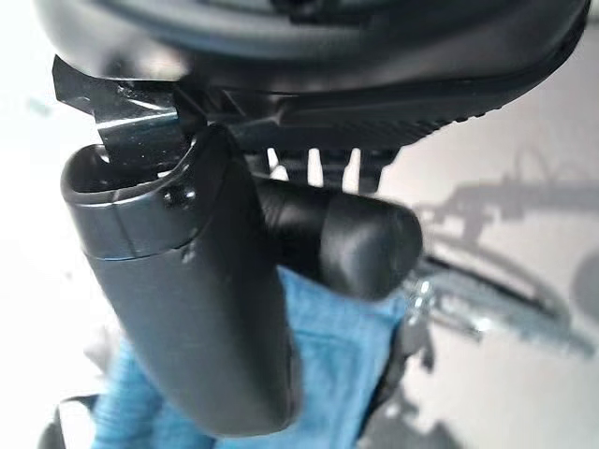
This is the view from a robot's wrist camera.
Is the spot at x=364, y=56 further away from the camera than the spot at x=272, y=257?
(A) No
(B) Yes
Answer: (A)
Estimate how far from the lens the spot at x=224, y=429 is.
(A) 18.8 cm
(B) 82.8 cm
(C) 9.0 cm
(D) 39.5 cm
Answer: (C)
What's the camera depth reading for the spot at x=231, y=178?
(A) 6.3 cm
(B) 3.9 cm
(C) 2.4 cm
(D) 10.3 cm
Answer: (A)
